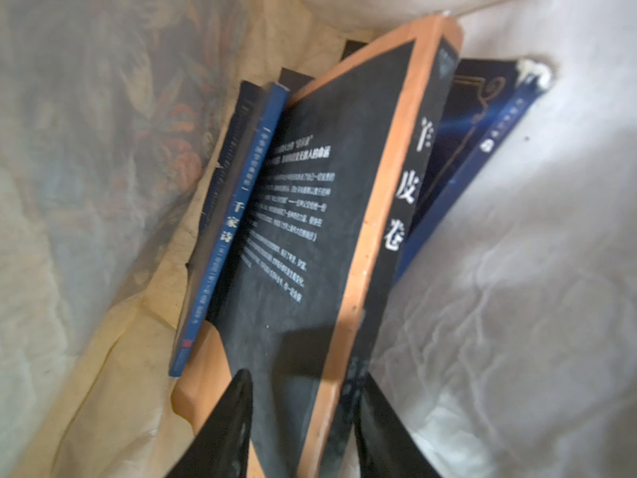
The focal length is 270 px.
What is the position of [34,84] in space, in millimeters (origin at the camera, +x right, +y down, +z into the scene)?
(-90, -45, 78)

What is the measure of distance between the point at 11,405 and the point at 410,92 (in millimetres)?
161

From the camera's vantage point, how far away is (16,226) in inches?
3.10

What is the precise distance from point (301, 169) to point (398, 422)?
96 millimetres

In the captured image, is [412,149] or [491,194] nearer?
[412,149]

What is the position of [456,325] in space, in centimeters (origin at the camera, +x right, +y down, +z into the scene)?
(5.5, 3.2, 11.2)

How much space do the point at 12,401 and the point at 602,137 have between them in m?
0.21

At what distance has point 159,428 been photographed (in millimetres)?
165

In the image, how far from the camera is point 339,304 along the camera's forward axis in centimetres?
8.1

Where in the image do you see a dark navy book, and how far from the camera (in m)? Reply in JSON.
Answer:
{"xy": [472, 136], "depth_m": 0.106}

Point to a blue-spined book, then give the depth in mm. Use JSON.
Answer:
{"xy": [230, 223], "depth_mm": 154}

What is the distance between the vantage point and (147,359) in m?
0.21

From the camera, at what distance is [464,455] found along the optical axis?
9.9 centimetres

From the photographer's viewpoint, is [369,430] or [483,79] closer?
[369,430]

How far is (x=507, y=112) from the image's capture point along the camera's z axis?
0.319 feet

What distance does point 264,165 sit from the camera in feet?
0.56

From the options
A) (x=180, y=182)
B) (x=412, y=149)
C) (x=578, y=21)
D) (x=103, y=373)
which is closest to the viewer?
(x=412, y=149)

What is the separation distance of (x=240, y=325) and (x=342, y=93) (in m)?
0.12

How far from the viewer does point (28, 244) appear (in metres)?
0.08
